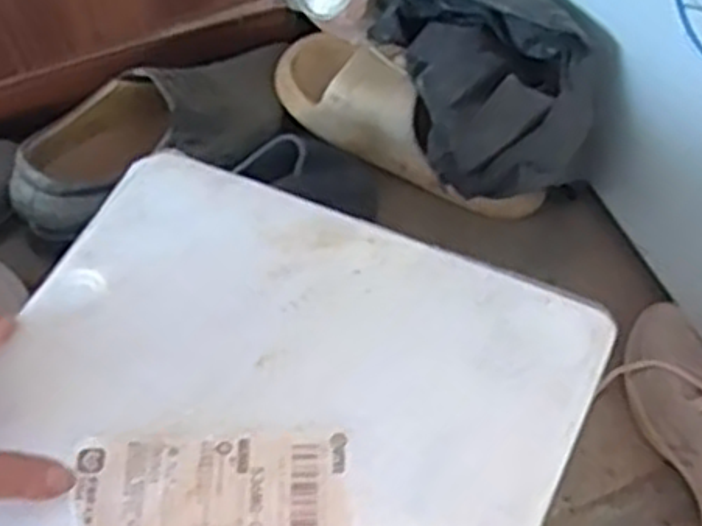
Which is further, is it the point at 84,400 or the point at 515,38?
the point at 515,38

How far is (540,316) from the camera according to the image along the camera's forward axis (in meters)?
0.497

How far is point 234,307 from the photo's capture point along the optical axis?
507mm

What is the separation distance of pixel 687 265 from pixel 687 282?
0.043ft

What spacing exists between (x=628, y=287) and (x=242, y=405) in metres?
0.415

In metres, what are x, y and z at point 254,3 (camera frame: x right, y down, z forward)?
(-0.078, -0.211, 0.813)

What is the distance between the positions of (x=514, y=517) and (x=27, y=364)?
246 mm

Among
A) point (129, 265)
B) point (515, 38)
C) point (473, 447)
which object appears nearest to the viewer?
point (473, 447)

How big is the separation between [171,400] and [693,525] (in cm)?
39.8

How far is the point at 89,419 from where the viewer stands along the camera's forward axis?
471mm

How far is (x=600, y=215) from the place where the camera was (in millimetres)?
815

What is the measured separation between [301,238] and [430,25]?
31.4 cm

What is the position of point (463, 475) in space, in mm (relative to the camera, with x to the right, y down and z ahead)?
(51, 97, 447)

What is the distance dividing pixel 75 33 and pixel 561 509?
0.496m

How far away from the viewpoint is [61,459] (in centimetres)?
45.4

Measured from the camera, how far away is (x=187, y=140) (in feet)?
2.501

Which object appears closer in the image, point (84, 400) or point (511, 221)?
point (84, 400)

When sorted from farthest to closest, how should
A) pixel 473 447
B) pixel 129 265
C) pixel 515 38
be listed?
pixel 515 38 > pixel 129 265 > pixel 473 447

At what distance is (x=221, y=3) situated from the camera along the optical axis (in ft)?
2.621

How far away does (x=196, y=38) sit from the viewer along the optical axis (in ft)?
2.655

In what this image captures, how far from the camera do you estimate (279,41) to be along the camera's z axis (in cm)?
84.1

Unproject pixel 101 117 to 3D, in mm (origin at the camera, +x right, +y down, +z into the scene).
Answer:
(-193, -113, 778)
